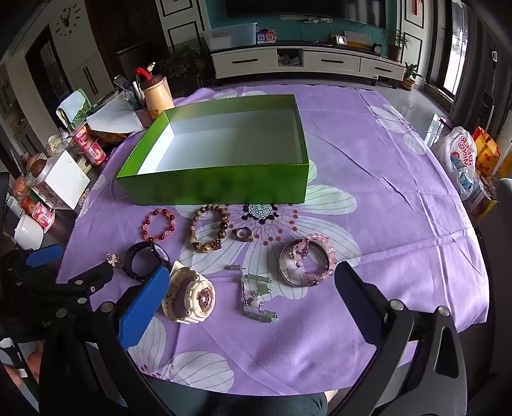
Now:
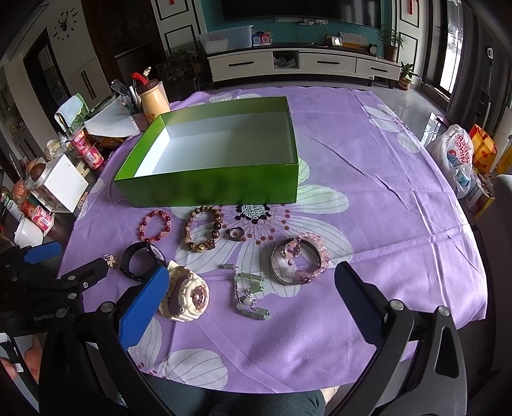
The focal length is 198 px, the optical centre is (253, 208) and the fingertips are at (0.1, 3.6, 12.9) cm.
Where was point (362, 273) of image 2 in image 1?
[368, 275]
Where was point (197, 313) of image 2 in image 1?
[203, 316]
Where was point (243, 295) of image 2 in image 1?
[250, 297]
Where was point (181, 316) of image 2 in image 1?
[187, 319]
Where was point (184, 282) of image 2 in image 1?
[190, 284]
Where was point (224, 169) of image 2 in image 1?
[230, 168]
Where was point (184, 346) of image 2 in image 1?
[189, 348]
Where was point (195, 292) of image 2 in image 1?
[201, 295]
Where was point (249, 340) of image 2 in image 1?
[255, 343]
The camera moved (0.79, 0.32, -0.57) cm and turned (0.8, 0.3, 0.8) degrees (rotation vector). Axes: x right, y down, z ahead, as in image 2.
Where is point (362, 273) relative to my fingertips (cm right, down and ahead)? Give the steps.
Match in image 1: (368, 275)
Lens distortion: too large to triangulate
Estimated depth ≈ 20.2 cm
Right of the camera ≈ 13.2 cm
Down from the camera ≈ 7.9 cm
From the fingertips = (right, down, depth) − fingertips = (13.2, 7.9, 20.2) − (0.1, 3.6, 12.9) = (13.1, 4.3, 7.3) cm
Would closing now pinch that exact spot? no
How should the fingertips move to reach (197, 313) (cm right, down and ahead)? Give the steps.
Match in image 1: (203, 316)
Lens distortion: too large to triangulate
Estimated depth ≈ 18.4 cm
Right of the camera ≈ -5.9 cm
Down from the camera ≈ 11.3 cm
From the fingertips = (right, down, depth) − fingertips = (-5.9, 11.3, 18.4) − (0.1, 3.6, 12.9) = (-6.0, 7.7, 5.5) cm
Would closing now pinch that exact spot? no
